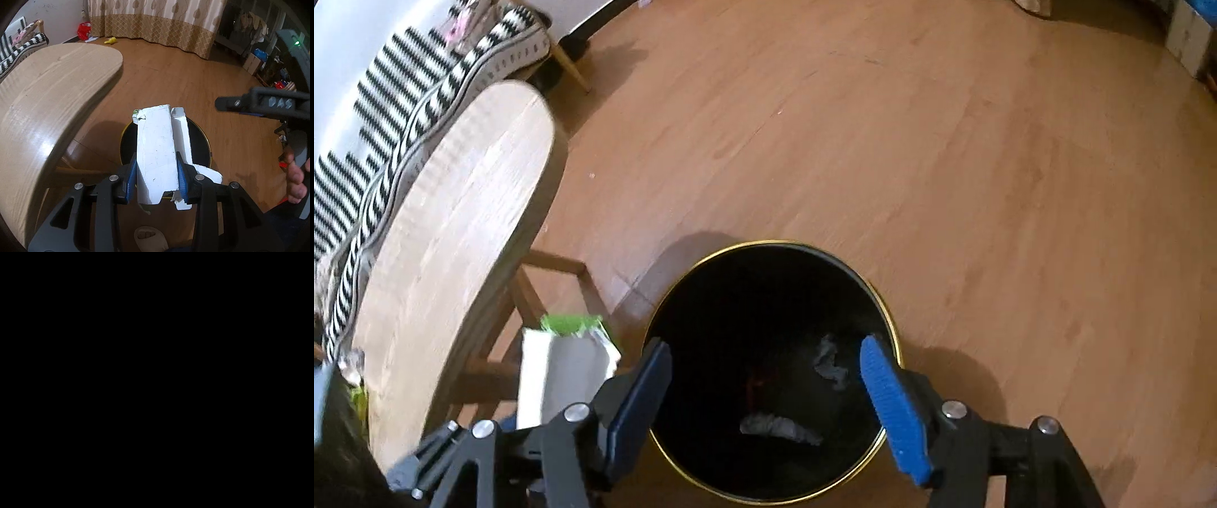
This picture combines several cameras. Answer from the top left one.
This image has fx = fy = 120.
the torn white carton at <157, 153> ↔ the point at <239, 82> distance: 157.7 centimetres
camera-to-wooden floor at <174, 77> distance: 90.3 centimetres
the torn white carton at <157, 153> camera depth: 10.3 centimetres
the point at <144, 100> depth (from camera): 71.9 centimetres
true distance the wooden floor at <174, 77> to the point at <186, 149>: 90.0 centimetres
